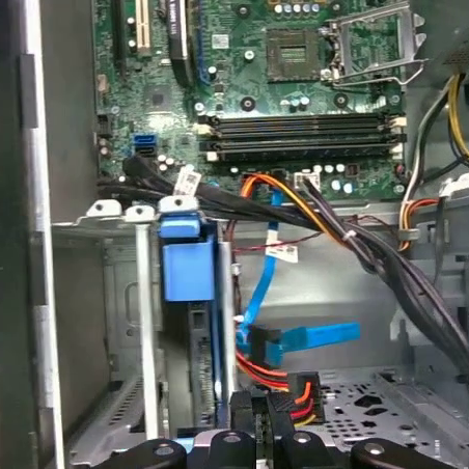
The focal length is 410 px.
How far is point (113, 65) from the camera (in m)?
0.324
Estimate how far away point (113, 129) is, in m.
0.324
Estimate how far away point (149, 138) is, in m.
0.319
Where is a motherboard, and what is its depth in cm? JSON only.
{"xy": [233, 88], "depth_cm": 32.7}
